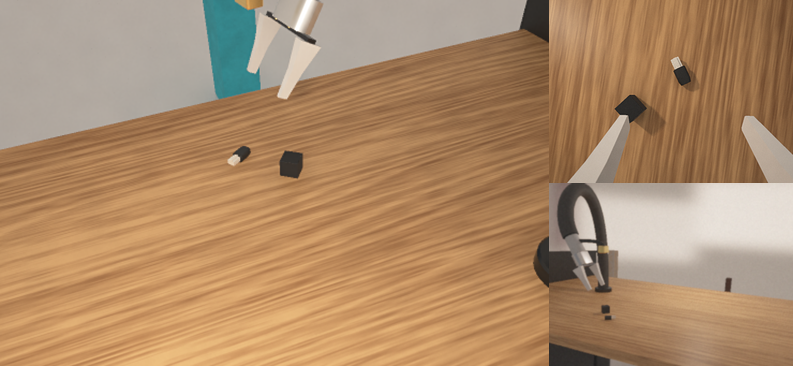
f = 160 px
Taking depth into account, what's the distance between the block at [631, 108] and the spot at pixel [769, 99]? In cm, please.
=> Close to 19.2 cm.
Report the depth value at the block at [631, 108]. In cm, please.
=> Maybe 20.5 cm.
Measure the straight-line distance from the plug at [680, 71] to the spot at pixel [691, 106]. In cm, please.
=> ~5.2 cm
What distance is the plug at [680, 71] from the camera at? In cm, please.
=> The depth is 21.7 cm.
